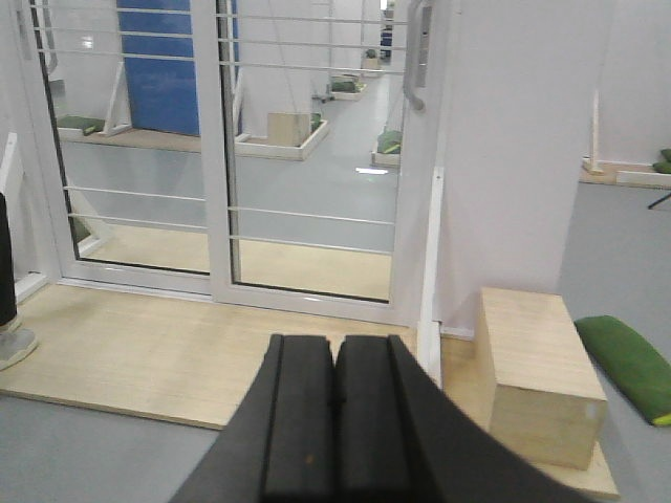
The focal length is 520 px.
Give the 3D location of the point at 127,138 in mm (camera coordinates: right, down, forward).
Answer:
(-697, -325, 1779)

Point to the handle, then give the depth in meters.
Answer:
(412,52), 1.454 meters

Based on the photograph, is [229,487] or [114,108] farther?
[114,108]

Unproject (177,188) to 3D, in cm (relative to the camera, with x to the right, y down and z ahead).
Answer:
(-54.1, -16.1, 182.3)

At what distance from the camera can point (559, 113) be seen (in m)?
1.487

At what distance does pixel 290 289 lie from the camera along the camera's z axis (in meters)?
1.866

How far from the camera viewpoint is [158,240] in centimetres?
193.3

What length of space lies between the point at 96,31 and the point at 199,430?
1.253 m

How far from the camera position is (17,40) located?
171.0 centimetres

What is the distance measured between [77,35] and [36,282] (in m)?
0.925

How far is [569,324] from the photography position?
1477 millimetres

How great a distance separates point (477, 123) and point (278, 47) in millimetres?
636

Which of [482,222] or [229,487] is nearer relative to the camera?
[229,487]

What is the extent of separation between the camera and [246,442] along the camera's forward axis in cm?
8.3

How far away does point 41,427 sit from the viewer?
134.2 cm

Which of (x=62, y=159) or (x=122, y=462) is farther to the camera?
(x=62, y=159)

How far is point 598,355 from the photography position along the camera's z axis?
5.607 ft

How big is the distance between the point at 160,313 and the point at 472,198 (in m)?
1.135
